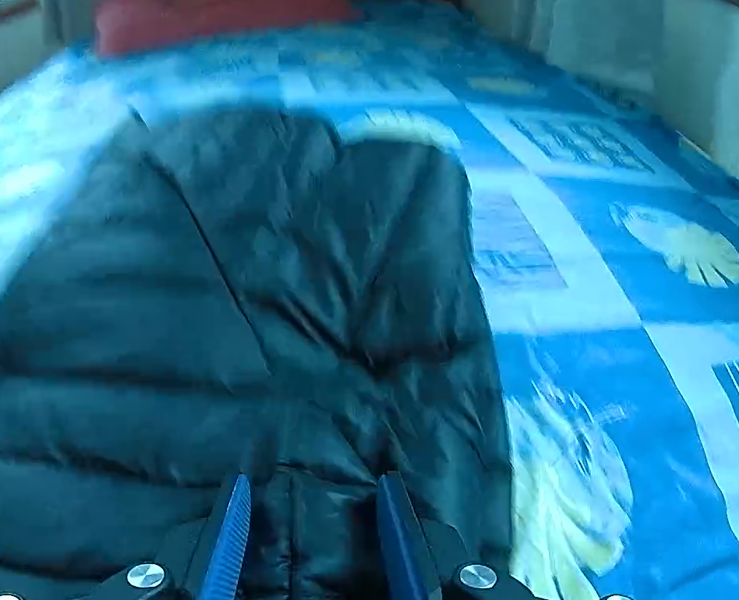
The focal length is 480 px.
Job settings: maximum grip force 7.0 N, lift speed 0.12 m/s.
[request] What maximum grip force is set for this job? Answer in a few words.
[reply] 7.0 N
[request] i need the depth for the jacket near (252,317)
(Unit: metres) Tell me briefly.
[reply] In camera coordinates, the jacket near (252,317) has a depth of 0.173 metres.
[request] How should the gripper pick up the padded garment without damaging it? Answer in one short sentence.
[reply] Pinch a loose fold of the fabric gently and lift slowly so it doesn't snag or tear.
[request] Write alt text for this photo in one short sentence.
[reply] A gripper hovers over a dark puffer jacket spread on a patterned sheet.
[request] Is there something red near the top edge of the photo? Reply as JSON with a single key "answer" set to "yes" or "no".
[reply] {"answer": "yes"}
